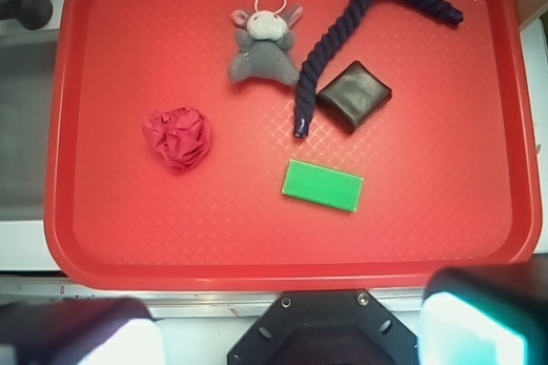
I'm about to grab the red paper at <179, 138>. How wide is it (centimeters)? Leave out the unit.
4.5
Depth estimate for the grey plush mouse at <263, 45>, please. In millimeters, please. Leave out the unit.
265
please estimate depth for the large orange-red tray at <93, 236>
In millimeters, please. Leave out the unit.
275
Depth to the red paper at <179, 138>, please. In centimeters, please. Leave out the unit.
25.9
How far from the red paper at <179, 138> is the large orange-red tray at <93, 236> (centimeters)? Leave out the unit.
11.0
